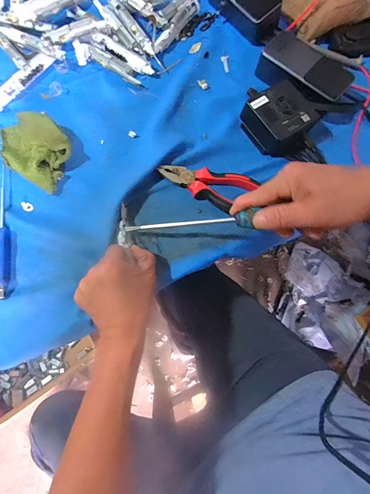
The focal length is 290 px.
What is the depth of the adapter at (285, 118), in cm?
41.7
